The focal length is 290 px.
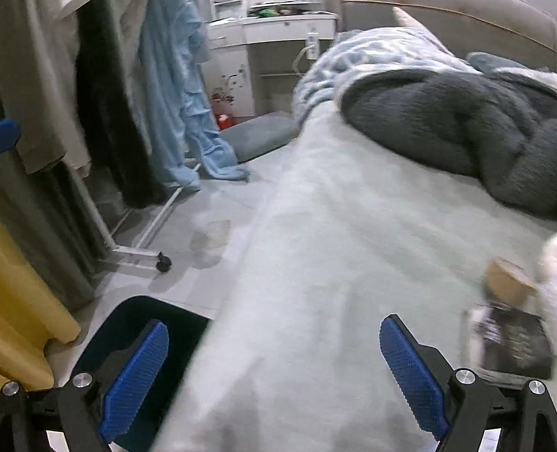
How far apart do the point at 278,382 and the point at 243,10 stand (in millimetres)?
1889

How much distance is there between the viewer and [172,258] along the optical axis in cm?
88.9

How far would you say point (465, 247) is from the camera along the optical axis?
22.2cm

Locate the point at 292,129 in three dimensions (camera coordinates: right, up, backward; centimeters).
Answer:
(7.3, 50.6, -144.4)

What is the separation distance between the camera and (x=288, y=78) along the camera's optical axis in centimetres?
167.5

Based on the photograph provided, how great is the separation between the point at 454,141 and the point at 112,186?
88.8cm

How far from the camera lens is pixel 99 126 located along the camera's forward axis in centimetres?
49.4

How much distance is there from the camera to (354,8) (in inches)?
46.25

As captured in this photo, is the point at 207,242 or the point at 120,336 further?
the point at 207,242

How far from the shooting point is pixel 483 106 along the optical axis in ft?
0.826

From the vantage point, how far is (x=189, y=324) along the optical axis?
15.06 inches

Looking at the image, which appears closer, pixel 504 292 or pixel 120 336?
pixel 504 292

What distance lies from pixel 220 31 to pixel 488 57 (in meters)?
1.489

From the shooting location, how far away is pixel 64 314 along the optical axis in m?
0.610

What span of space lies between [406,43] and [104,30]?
2.872ft

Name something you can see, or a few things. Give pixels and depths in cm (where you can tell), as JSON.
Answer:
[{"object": "dark printed packet", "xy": [515, 344]}, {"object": "dark blue bin", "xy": [134, 325], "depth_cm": 40.2}, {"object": "wheeled clothes rack", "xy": [136, 252], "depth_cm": 83.2}, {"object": "beige shirt", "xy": [60, 41]}]

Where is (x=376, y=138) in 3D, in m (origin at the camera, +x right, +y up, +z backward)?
(0.145, 0.130, -0.394)

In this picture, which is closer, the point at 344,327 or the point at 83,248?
the point at 344,327
